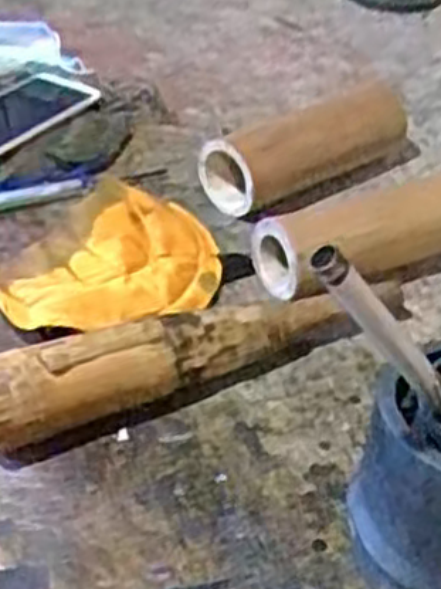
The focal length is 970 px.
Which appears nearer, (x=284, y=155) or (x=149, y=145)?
(x=284, y=155)

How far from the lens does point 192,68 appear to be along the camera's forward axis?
3.065ft

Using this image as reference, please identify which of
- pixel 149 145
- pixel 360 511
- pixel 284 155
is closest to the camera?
pixel 360 511

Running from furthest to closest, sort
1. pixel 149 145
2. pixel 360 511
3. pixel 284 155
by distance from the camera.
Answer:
pixel 149 145 → pixel 284 155 → pixel 360 511

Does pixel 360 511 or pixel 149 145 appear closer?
pixel 360 511

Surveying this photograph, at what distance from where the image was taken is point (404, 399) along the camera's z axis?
446 mm

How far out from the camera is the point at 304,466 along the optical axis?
1.734 ft

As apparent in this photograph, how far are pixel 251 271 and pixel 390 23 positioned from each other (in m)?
0.488

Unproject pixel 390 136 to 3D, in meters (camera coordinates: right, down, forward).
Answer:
(0.137, -0.124, 0.796)

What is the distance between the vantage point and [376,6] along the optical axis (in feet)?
3.609

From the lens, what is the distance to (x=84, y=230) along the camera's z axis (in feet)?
2.119

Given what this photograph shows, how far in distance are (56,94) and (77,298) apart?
0.306 metres

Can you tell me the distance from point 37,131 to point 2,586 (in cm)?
43.6

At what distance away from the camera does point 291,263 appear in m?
0.638

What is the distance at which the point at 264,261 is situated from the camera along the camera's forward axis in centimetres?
65.9

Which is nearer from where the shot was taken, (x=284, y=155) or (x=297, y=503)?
(x=297, y=503)

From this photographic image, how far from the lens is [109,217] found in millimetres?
654

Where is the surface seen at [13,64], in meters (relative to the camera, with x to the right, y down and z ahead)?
(-0.175, -0.193, 0.886)

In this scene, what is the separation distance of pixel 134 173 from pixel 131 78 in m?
0.159

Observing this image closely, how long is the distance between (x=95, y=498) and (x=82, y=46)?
0.556 meters

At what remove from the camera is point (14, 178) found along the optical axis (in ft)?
2.500

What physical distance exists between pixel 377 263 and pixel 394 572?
0.270 m

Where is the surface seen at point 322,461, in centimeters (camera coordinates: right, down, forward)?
(5.7, 9.3, 53.3)
